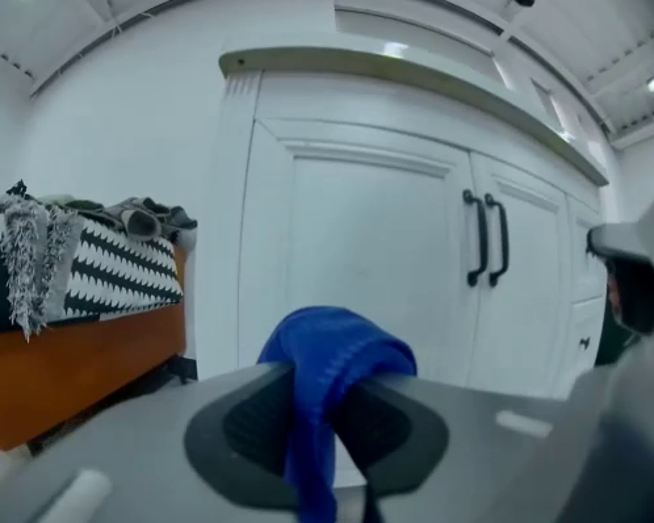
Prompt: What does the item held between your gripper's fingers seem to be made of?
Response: It seems to be made of soft fabric.

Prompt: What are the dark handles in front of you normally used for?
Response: They are normally used for pulling the cabinet doors open and closed.

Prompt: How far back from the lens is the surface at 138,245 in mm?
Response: 359

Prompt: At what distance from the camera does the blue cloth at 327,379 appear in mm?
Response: 82

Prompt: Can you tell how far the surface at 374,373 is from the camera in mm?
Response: 91

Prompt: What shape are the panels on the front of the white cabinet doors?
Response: The door panels are rectangular.

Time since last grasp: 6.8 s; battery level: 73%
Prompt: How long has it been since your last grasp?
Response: 6.8 seconds

